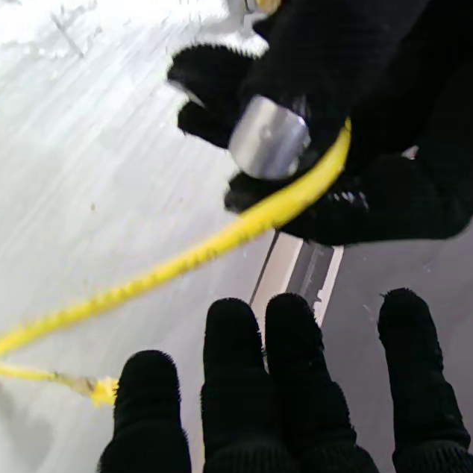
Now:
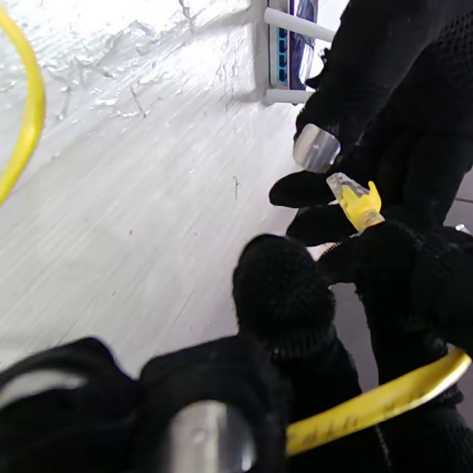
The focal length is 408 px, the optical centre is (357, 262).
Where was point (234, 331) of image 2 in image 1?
hidden
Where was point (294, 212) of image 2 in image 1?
hidden
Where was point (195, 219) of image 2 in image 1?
[177, 182]
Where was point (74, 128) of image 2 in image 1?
out of view
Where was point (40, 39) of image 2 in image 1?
out of view
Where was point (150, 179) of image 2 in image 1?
[106, 138]
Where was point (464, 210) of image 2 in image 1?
out of view
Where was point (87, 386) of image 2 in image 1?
on the gripper
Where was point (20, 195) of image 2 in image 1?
out of view
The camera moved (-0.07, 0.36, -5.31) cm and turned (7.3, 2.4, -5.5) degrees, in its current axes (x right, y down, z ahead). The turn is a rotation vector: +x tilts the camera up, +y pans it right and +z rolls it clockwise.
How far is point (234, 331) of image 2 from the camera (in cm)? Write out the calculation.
In image 1: hidden, so can't triangulate
Depth ≈ 53.6 cm
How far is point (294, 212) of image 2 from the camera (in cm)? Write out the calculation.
In image 1: hidden, so can't triangulate
Depth ≈ 70.7 cm
